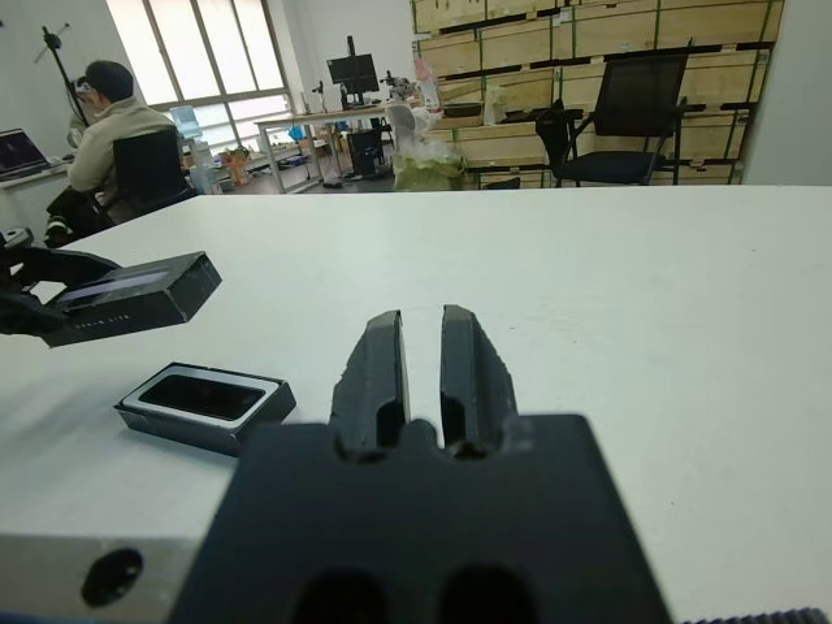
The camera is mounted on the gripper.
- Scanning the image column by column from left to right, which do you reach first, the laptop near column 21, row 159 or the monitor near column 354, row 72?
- the laptop
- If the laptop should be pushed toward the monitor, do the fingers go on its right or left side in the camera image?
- left
